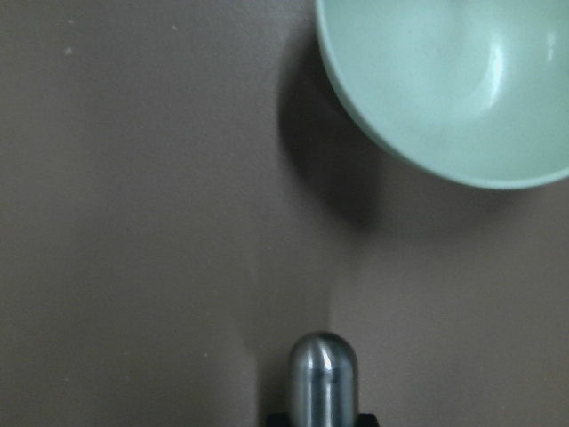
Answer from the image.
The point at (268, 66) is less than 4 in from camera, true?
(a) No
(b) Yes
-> (a)
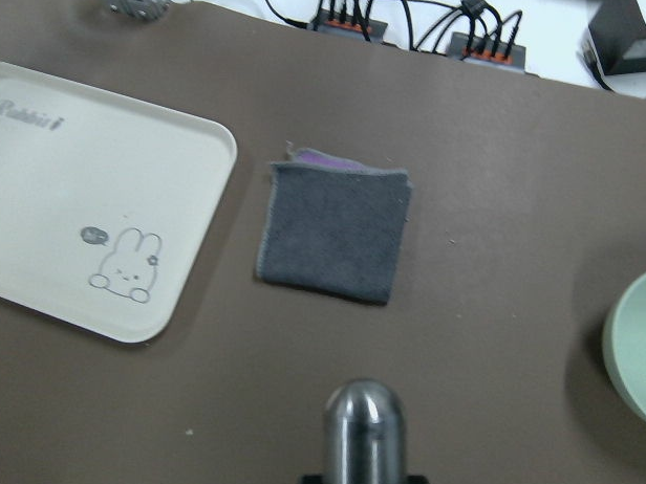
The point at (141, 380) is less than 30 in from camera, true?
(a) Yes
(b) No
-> (a)
